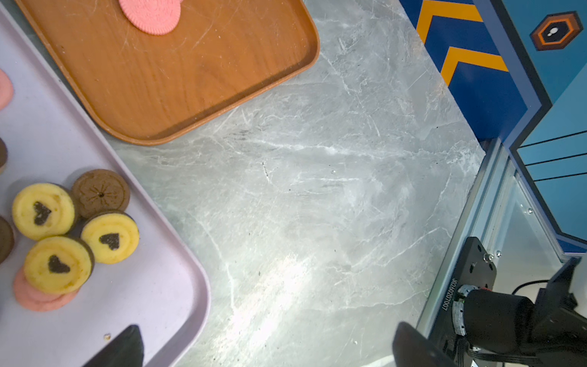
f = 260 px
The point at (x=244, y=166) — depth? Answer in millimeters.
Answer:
216 millimeters.
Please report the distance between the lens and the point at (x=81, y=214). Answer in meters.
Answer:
Estimated at 0.141 meters.
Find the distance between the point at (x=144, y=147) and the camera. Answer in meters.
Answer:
0.177 meters or so.
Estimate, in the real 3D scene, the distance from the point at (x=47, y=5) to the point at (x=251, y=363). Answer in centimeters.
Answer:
27.4 centimeters or so.
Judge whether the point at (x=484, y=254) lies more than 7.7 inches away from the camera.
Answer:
yes
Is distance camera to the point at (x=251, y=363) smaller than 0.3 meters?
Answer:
yes
